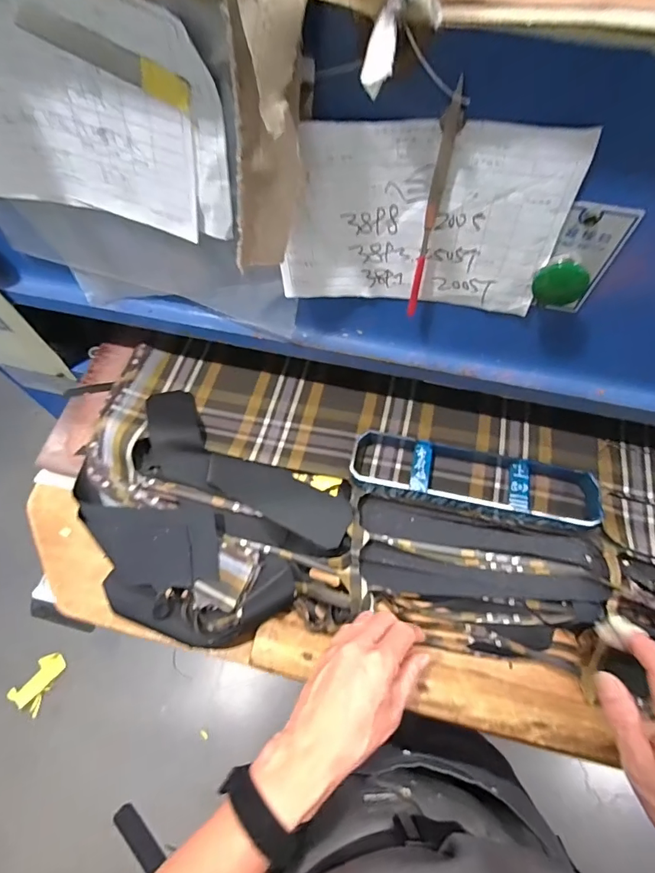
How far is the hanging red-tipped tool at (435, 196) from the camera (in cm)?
31.8
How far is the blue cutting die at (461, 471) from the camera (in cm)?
47.4
